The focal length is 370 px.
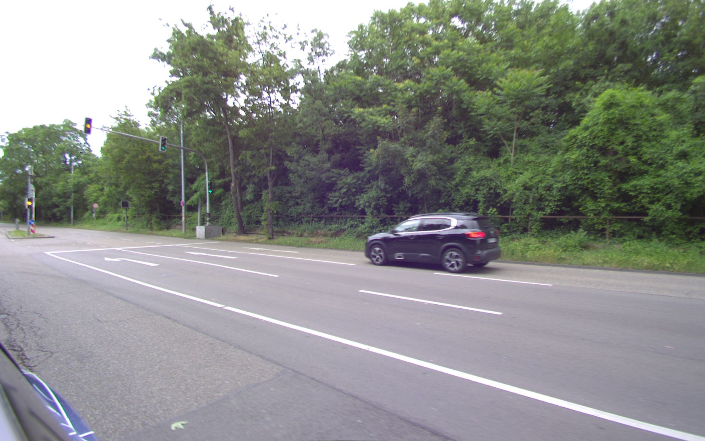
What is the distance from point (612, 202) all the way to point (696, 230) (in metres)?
2.23

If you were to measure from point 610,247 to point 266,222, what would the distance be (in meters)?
17.7

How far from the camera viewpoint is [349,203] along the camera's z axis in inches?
786

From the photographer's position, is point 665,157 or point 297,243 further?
point 297,243

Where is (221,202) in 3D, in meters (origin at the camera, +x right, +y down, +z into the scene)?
(-11.39, -1.46, 33.12)

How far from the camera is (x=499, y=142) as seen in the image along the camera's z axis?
53.5ft

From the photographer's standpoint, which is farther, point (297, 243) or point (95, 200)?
point (95, 200)

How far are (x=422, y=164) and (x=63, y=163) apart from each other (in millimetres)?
73756

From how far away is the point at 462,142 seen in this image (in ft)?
61.4

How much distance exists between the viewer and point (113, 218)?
49.8 meters

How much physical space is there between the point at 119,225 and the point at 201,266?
4136 cm

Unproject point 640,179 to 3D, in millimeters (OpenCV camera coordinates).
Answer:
(9135, -1212, 11384)

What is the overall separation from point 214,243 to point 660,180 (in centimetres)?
2264

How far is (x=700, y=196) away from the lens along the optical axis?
10.2 meters

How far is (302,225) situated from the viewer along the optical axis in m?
23.2

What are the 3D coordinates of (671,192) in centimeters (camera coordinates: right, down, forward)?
(957, -76, 1079)

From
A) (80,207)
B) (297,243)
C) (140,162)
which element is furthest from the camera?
(80,207)

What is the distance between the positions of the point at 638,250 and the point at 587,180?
2.57 meters

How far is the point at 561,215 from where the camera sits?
1295 cm

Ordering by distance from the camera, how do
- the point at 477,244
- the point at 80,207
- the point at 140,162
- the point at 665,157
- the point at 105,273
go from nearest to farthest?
1. the point at 477,244
2. the point at 105,273
3. the point at 665,157
4. the point at 140,162
5. the point at 80,207

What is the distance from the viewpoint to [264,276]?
32.4 feet

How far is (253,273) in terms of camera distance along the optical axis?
1025 cm

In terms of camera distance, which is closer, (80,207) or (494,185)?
(494,185)
